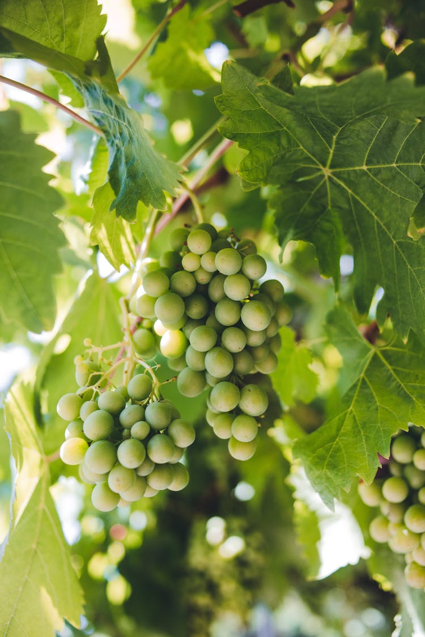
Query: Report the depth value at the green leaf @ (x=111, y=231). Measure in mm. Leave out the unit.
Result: 404
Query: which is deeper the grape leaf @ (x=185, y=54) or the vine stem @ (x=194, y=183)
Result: grape leaf
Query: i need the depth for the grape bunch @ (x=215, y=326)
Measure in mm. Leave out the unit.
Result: 385
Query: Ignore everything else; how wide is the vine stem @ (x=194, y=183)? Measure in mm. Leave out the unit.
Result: 5
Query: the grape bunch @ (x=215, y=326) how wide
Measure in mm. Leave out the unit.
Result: 89
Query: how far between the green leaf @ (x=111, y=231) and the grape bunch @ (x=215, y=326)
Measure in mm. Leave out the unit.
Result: 88
